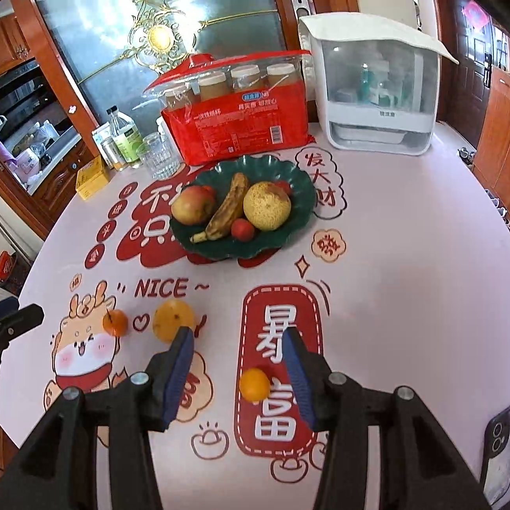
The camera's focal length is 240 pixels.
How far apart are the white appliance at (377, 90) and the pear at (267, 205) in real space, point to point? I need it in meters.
0.33
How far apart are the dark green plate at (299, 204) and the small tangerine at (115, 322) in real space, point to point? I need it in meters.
0.32
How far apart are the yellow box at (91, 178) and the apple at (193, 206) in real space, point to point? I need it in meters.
0.46
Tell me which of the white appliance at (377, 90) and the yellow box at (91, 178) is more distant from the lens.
yellow box
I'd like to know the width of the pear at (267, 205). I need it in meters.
0.07
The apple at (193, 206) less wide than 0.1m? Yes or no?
yes
